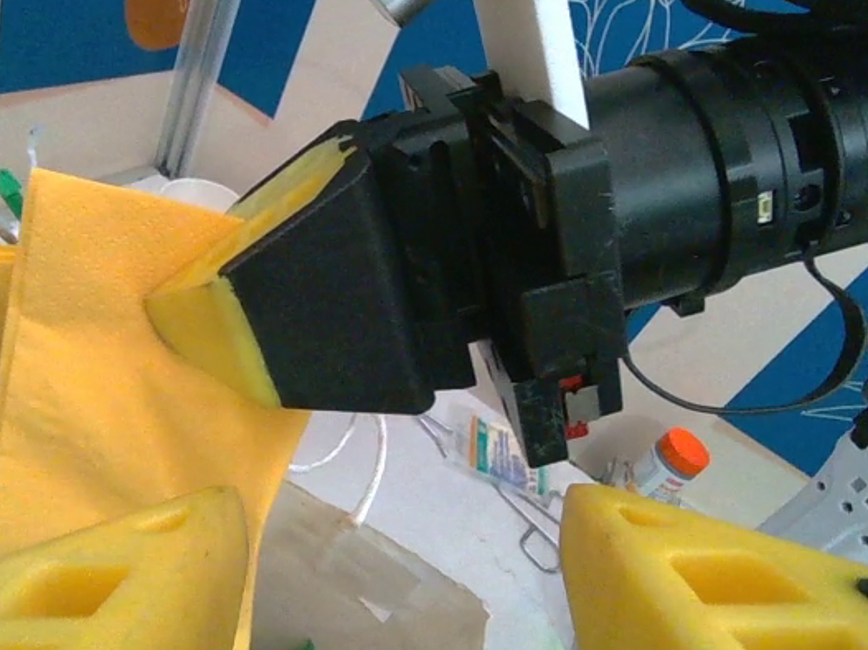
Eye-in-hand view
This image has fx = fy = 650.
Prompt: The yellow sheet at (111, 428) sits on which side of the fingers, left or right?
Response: Confirmed: left.

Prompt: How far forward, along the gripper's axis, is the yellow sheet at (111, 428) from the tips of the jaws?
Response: 6 cm.

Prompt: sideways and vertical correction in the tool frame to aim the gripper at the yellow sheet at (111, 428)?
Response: You'd move 7 cm to the left and 3 cm down.

